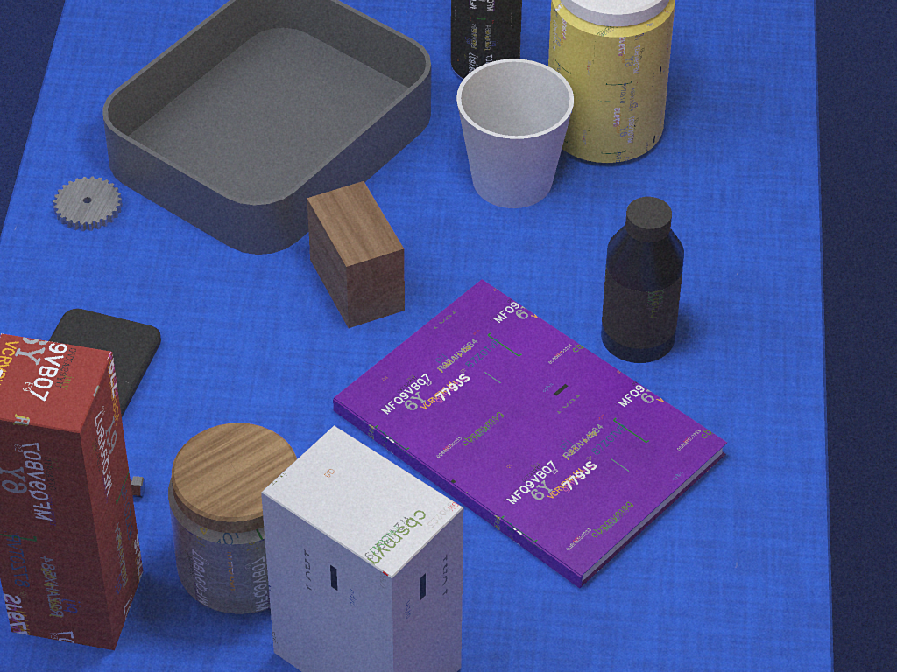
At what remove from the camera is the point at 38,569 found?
1.535 metres

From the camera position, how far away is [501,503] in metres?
1.648

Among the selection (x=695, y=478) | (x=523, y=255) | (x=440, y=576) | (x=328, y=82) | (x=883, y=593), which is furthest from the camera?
(x=883, y=593)

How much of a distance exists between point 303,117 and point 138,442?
0.328 metres

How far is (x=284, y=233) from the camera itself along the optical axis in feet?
5.922

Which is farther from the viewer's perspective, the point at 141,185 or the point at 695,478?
the point at 141,185

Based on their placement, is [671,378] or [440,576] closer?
[440,576]

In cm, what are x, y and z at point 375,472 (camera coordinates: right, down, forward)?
(-4.2, 7.9, 147.4)

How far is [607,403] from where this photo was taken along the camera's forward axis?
170.5 centimetres

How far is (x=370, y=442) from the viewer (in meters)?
1.698

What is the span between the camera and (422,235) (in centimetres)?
182.7

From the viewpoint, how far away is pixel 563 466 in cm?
166.8

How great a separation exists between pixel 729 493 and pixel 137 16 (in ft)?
2.090

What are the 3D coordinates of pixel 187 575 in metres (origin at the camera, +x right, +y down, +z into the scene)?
(-0.163, 0.150, 1.591)

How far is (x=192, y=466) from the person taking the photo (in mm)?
1558

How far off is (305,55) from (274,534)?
1.876ft

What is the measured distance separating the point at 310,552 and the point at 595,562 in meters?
0.228
